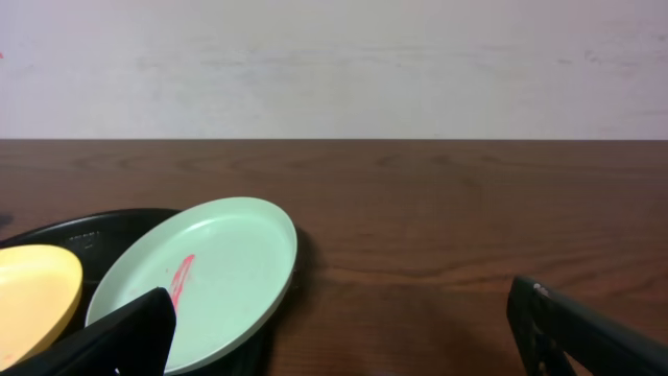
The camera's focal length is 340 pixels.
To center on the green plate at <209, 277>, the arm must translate left.
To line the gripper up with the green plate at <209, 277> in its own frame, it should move 0.114 m left and 0.135 m down.
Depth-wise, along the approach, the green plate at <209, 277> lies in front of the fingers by 0.177 m.
